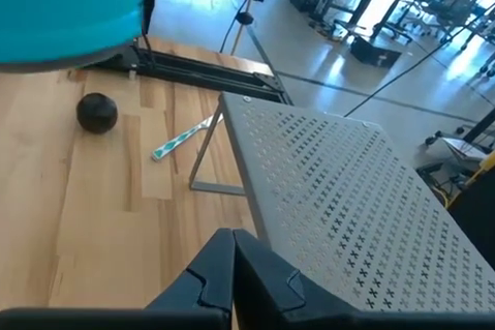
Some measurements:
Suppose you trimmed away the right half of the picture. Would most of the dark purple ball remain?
Yes

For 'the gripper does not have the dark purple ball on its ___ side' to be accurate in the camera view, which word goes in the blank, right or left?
Right

